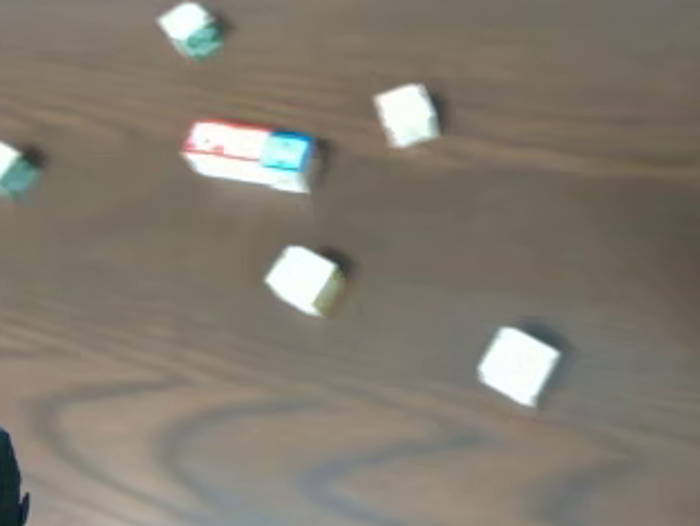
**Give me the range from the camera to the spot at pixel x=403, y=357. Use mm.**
Around 461 millimetres

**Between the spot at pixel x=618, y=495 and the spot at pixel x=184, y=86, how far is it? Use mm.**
Around 439 millimetres

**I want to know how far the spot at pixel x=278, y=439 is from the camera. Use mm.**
Around 456 millimetres

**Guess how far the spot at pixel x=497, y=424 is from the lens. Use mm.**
Around 432 millimetres

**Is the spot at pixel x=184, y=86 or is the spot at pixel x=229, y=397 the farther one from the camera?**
The spot at pixel x=184, y=86

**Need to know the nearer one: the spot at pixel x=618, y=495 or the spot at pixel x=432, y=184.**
The spot at pixel x=618, y=495

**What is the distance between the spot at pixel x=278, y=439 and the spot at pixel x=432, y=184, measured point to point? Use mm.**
Around 200 millimetres

